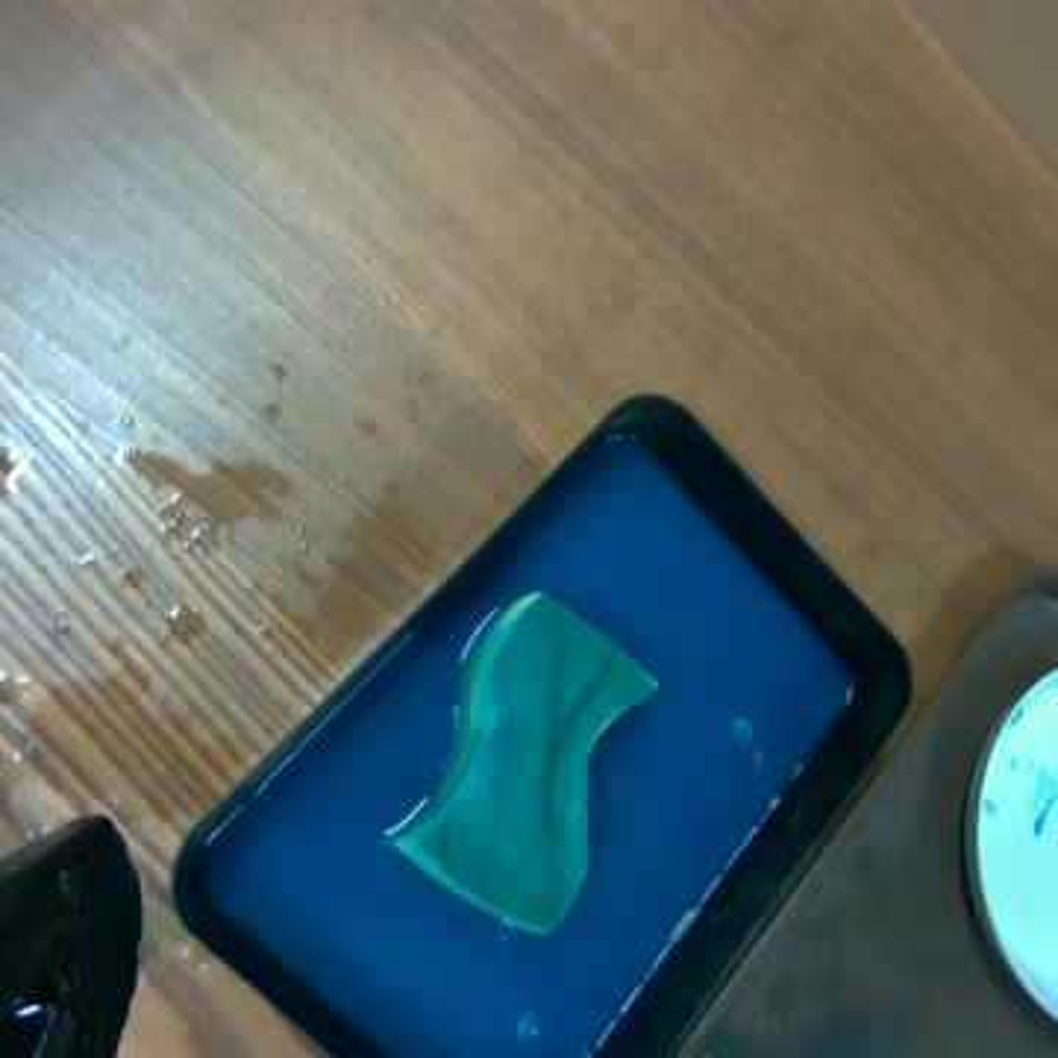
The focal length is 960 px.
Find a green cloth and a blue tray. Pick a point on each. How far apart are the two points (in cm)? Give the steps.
Green cloth: at (556, 680), depth ≈ 39.8 cm
Blue tray: at (648, 539), depth ≈ 43.2 cm
Offset in the image plane ≈ 7.0 cm
Depth offset = 43.2 − 39.8 = 3.4 cm
Total distance = √(offset in the image plane² + depth offset²) = √(7.0² + 3.4²) = 7.8 cm
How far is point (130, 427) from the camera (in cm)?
36.5
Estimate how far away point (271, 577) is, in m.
0.373
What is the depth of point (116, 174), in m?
0.381
